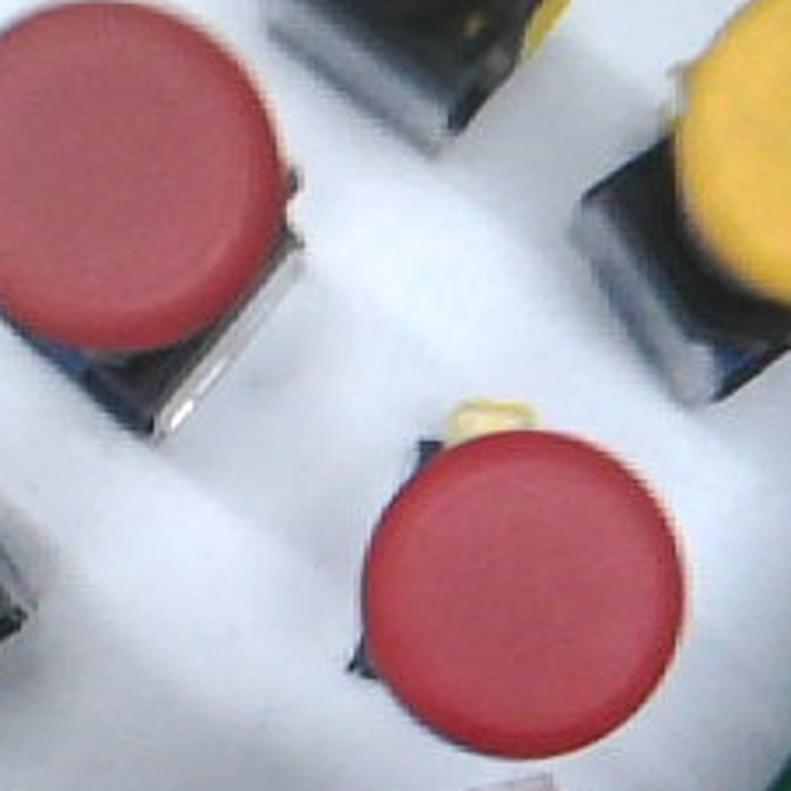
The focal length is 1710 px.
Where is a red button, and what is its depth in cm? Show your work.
Position in the image: (113, 173)
Edge pixels: (54, 10), (165, 345)
Size in pixels = √((165 − 54)² + (345 − 10)²) = 353 px
Real size ≈ 3.8 cm
Depth = focal length × real size / size in pixels = 1710 × 3.8 / 353 = 18.4 cm
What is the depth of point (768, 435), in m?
0.28
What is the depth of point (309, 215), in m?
0.27
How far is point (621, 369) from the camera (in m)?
0.27
